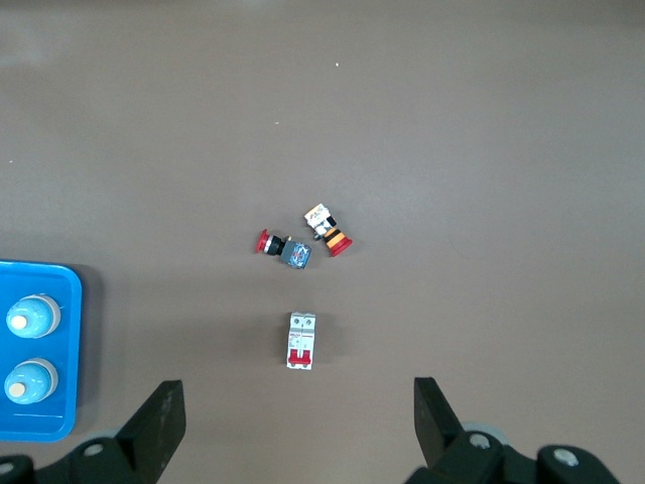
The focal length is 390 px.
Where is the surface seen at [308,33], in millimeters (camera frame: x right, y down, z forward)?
(-24, -319, 591)

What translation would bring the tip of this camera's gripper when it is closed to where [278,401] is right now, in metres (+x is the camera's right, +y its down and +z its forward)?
(-0.061, 0.189, 0.446)

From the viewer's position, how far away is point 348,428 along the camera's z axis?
24.19 inches

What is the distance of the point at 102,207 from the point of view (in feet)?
1.94

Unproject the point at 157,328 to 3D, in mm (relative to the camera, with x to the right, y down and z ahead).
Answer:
(-258, 131, 601)

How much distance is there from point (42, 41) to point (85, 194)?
0.23 meters

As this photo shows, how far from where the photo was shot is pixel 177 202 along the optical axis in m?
0.59

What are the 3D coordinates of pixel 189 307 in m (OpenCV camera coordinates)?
(-0.208, 0.098, 0.601)

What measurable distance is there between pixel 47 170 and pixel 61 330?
24.4 centimetres

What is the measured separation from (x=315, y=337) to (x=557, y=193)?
0.44 m

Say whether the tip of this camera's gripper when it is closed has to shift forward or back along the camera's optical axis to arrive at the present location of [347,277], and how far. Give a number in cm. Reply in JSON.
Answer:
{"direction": "forward", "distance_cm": 44.2}

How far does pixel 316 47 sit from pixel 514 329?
0.54 metres

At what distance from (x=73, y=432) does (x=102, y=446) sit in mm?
645

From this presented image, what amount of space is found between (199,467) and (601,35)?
3.031 ft

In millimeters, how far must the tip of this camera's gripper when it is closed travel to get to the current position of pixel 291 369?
467

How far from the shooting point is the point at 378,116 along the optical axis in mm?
598

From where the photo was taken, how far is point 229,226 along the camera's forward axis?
1.962ft

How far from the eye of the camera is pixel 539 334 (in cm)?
61.7

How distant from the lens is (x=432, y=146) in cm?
60.2

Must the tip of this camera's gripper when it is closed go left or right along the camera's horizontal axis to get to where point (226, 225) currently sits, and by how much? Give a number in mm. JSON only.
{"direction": "left", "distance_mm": 140}

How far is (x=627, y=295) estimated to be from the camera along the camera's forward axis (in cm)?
61.8

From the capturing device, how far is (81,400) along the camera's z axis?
0.60 m
